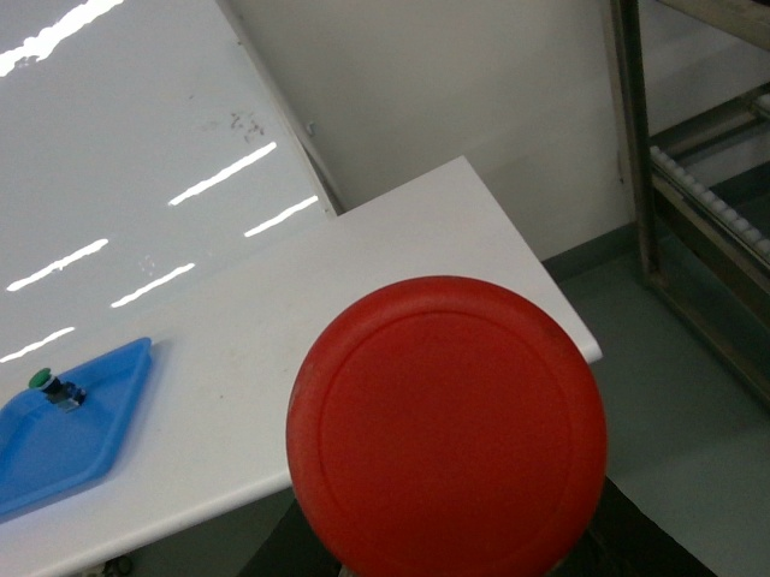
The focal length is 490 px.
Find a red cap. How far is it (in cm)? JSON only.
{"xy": [448, 433], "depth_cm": 6.4}
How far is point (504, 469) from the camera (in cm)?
6.4
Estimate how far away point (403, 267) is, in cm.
67.7
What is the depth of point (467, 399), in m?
0.065
